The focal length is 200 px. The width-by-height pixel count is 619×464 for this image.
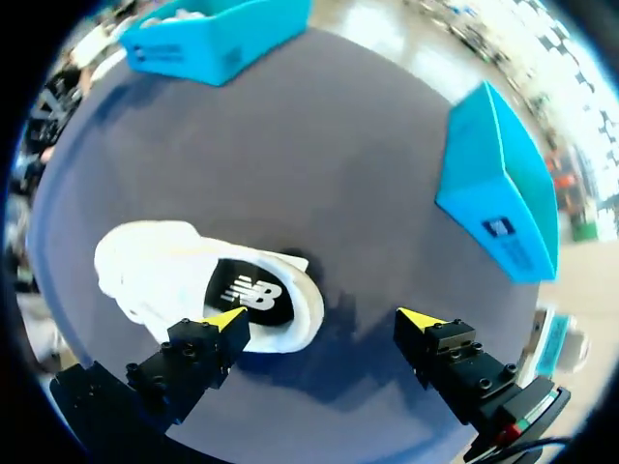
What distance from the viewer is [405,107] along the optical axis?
0.317m

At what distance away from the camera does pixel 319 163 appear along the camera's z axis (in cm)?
26.0

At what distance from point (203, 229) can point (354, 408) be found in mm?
333

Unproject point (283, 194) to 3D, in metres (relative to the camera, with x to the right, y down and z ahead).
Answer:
(-0.049, -0.053, 0.245)

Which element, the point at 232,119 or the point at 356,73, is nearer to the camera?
the point at 232,119

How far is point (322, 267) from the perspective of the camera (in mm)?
245

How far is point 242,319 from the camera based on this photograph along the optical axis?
10.0 cm

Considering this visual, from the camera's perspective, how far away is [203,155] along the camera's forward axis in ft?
0.740

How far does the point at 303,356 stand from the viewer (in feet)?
0.739

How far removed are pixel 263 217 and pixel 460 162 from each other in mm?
312

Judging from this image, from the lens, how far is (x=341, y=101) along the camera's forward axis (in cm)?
28.4

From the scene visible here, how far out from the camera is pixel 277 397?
208 millimetres

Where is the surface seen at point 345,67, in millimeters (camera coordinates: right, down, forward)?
(45, -343, 301)

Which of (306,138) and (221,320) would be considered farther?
(306,138)

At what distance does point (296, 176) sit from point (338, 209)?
0.069 metres

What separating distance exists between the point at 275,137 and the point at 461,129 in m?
0.339

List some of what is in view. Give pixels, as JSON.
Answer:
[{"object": "dark insole", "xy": [247, 291]}]

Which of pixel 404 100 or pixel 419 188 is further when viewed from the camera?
pixel 404 100
